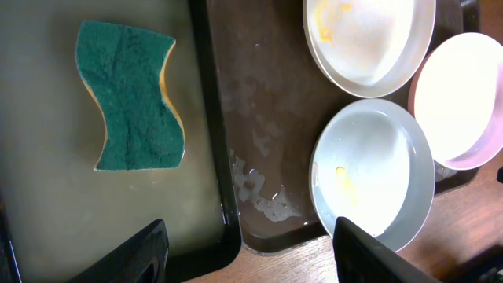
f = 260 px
[request] For a straight-on approach to the green-and-yellow sponge at (121,51), what lateral and vertical repositioning does the gripper need first? Answer in a sentence.
[reply] The planar move that aligns the end effector with the green-and-yellow sponge at (121,51) is 101 mm left and 49 mm up.
[request] How far off is the brown tray at (281,101) from the hand's fingertips? Answer in a sentence.
[reply] From the fingertips, the distance to the brown tray at (281,101) comes to 205 mm.
[request] What's the forward offset of the green-and-yellow sponge at (121,51) from the fingertips along the tool axis? Answer in a sentence.
[reply] Moving straight along its axis, the tool tip reaches the level of the green-and-yellow sponge at (121,51) after 138 mm.
